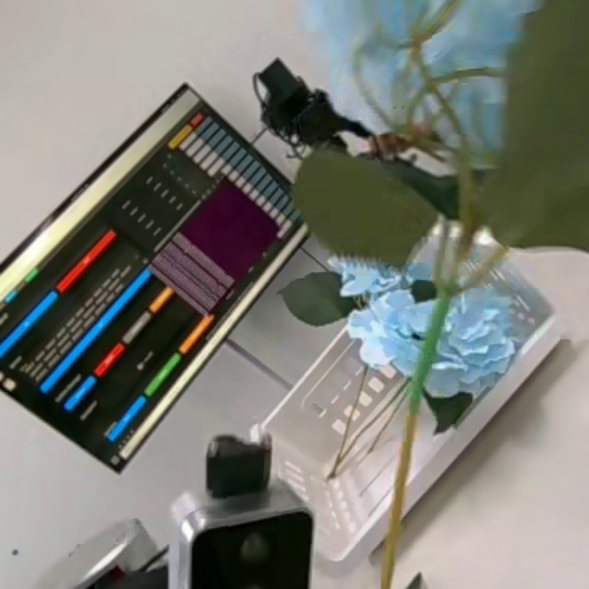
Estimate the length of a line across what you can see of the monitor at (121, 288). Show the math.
Real span ~ 108.0 cm
Opposite edges: (26, 407), (243, 136)
Span in pixels = sqrt((243 - 26)**2 + (407 - 136)**2) = 347 px
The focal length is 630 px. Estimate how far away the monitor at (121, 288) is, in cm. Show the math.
Depth = focal length * real span / span in pixels = 630 * 108.0 / 347 = 196.1 cm
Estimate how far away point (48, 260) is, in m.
1.837
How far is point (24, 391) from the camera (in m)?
1.826
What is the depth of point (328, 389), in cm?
84.1
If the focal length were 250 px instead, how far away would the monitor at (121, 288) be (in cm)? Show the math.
Depth = focal length * real span / span in pixels = 250 * 108.0 / 347 = 77.8 cm
